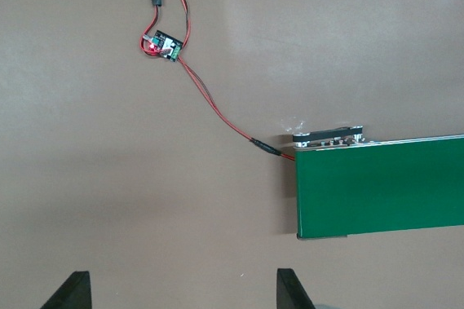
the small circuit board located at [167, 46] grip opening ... 33 millimeters
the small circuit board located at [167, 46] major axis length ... 50 millimeters
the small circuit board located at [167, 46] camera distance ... 525 millimeters
